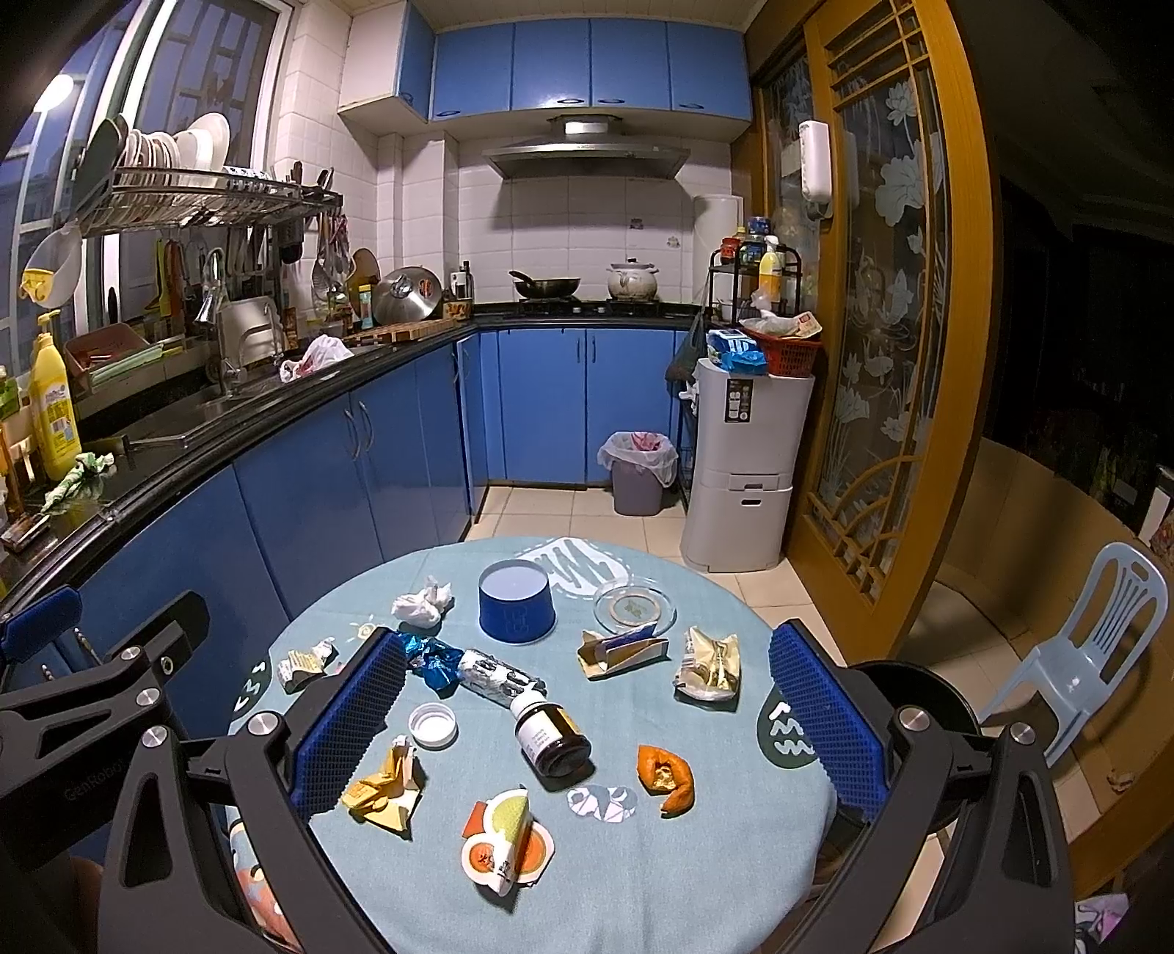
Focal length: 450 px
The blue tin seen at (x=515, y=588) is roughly 7 centimeters across.
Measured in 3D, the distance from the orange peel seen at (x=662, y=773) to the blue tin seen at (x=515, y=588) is 22 centimeters.
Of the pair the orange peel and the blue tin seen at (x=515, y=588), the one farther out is the blue tin.
